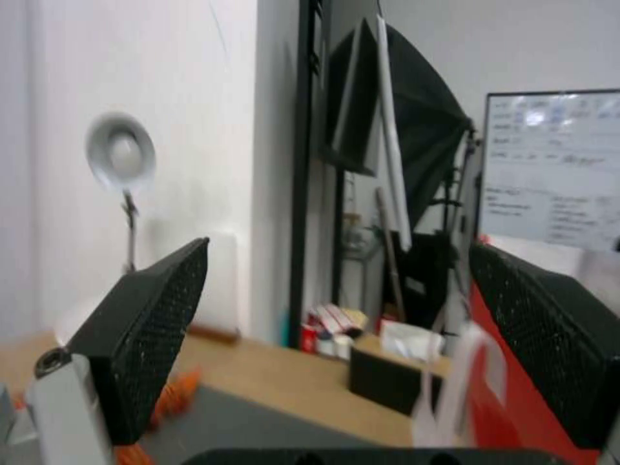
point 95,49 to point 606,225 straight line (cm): 283
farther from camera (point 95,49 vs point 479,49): point 479,49
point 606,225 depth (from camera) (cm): 201
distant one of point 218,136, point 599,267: point 218,136
